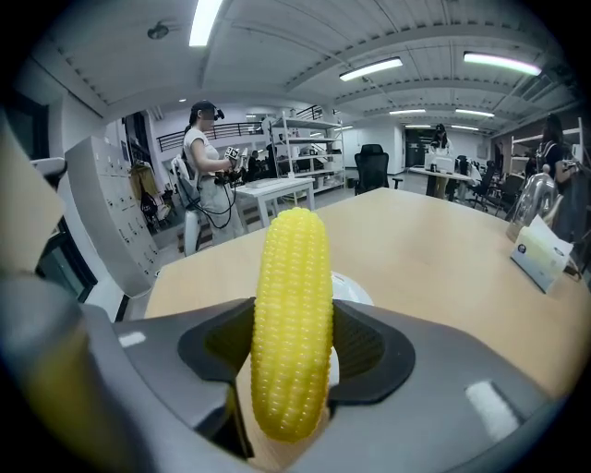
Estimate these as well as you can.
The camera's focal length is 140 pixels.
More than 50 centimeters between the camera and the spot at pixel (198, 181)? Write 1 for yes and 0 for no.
1
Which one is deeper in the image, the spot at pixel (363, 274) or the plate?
The spot at pixel (363, 274).
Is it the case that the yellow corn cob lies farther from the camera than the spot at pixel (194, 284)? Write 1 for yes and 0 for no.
0
